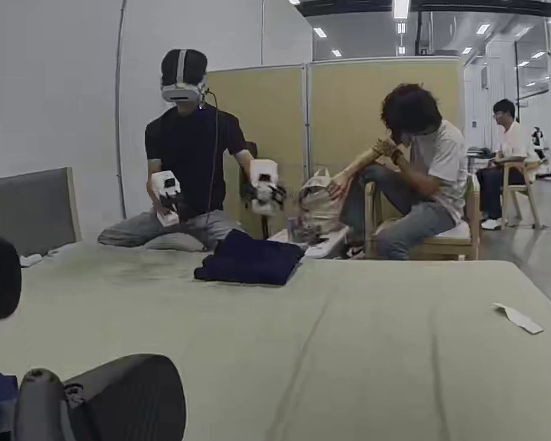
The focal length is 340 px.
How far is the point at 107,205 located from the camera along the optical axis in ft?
6.412

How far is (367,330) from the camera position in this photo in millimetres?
729

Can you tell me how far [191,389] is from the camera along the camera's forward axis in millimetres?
588

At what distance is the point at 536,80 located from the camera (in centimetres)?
574.9

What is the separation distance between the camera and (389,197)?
5.440 feet

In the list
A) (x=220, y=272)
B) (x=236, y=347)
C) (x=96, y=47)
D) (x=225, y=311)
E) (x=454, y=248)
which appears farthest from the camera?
(x=96, y=47)

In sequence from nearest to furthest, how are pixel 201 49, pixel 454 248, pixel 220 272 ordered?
1. pixel 220 272
2. pixel 454 248
3. pixel 201 49

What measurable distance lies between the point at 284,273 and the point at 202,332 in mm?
352

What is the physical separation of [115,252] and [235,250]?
0.655 meters

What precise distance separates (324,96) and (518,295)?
1.729 metres

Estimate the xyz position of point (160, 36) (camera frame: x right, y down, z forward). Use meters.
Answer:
(-0.914, -1.293, 2.202)

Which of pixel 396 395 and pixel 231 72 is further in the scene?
pixel 231 72

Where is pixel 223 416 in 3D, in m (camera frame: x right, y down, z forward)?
(-0.103, 0.322, 0.514)

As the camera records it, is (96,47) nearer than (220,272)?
No

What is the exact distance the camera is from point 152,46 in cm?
214.9

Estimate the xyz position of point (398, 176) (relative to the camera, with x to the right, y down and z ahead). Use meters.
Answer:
(0.613, -0.224, 1.621)

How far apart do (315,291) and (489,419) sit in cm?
61.5

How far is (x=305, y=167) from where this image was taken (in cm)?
222.5

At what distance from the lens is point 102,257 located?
4.612ft

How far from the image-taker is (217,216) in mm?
1579

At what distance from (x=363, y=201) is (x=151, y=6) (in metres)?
1.998

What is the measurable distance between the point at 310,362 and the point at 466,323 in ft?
1.226

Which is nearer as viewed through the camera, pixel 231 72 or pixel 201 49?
pixel 231 72
